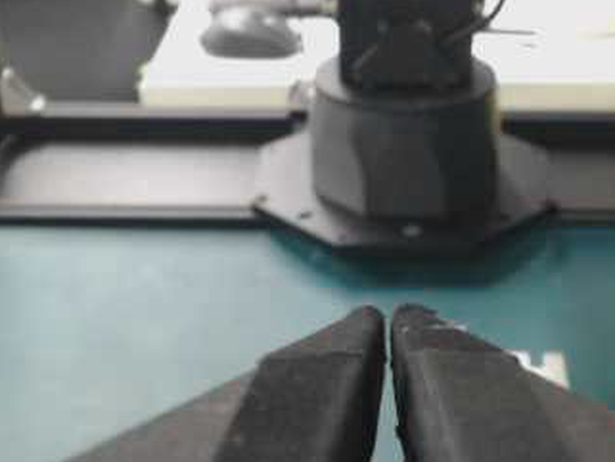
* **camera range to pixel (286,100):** 44.3 inches.
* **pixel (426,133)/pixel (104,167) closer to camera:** Pixel (426,133).
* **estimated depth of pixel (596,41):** 46.1 inches.
